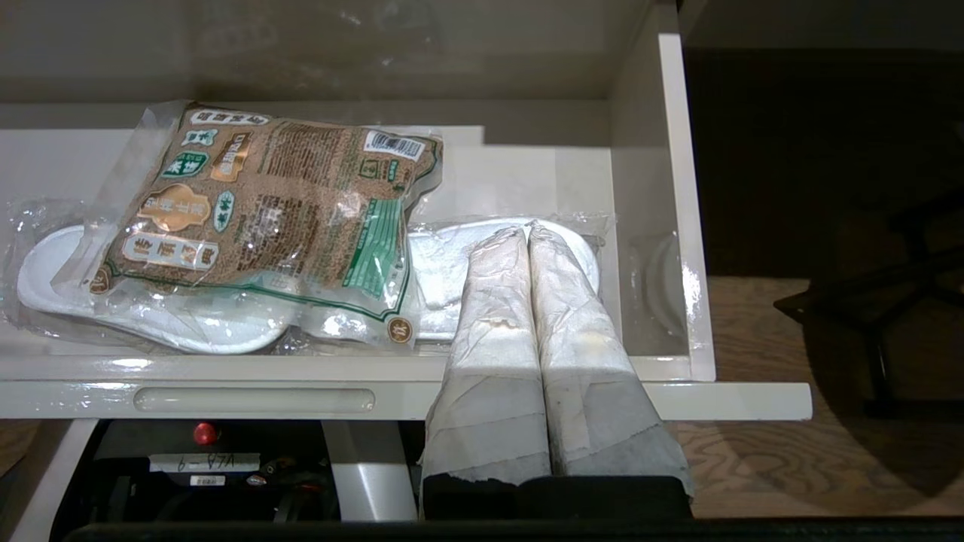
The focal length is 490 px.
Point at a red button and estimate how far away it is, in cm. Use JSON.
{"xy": [205, 433], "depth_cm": 56.3}
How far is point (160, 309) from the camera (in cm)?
40.1
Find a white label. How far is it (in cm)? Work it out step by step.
Position in the image: (403, 147)
Endpoints: (365, 140), (421, 152)
Size in pixels = sqrt((421 - 365)**2 + (152 - 140)**2) = 57 px
True size ~ 5.2 cm
Distance = focal length * true size / size in pixels = 490 * 5.2 / 57 = 44.7 cm
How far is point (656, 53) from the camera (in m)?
0.35
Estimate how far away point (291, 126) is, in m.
0.45
